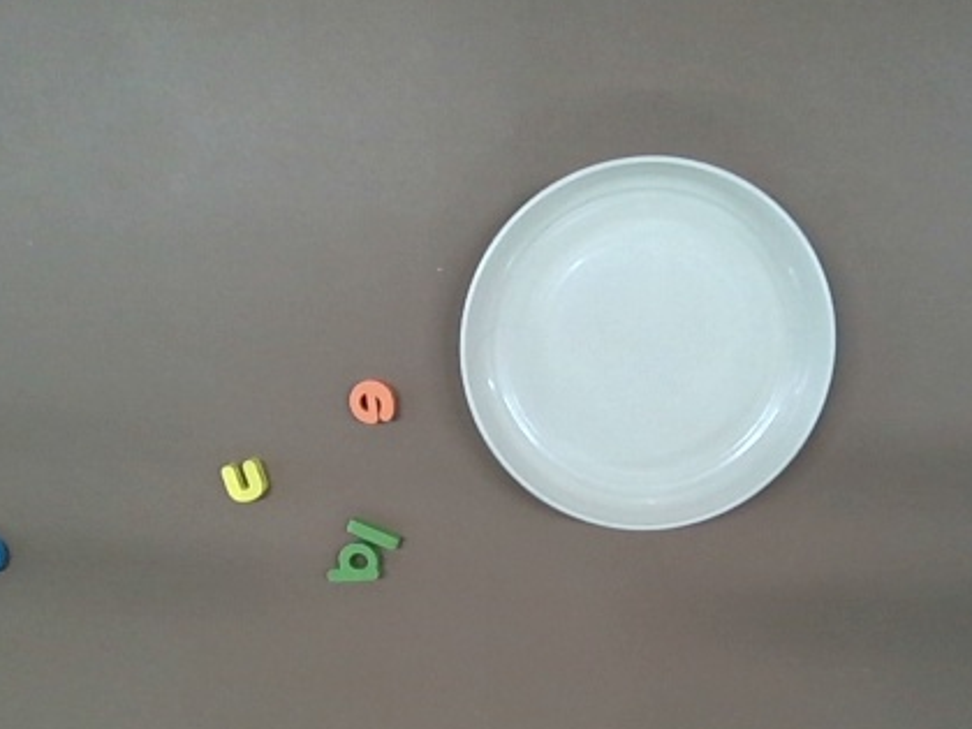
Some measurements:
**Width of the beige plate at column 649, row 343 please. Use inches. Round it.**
8 in

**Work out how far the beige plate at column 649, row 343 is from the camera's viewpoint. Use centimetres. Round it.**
50 cm

